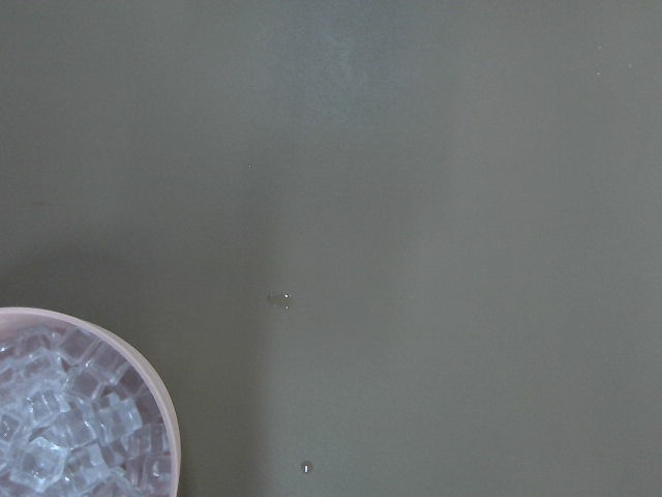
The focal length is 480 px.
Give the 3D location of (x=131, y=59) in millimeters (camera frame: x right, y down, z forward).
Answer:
(-171, -160, 409)

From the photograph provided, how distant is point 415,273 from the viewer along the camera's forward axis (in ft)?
1.321

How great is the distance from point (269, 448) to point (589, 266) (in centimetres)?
30.8

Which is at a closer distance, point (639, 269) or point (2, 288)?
point (2, 288)

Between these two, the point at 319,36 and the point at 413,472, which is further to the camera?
the point at 319,36

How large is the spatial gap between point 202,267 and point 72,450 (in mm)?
156

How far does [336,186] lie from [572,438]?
287 mm

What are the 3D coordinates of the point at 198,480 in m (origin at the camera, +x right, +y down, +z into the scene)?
(-0.106, 0.185, 0.379)

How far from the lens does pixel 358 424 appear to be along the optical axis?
389 millimetres

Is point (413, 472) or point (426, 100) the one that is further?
point (426, 100)

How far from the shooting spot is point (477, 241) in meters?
0.408

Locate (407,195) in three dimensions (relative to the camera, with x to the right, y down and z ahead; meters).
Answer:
(0.064, -0.044, 0.409)

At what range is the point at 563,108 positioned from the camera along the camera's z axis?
42.2cm

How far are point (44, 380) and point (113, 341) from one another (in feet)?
0.230

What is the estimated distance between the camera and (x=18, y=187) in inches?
15.53

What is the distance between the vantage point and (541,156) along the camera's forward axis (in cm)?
41.7

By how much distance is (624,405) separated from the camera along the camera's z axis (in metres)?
0.401

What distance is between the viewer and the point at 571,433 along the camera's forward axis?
0.397 m

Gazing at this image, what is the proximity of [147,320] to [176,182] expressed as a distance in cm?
11.6

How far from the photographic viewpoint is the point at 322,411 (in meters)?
0.389

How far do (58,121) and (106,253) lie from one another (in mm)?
119
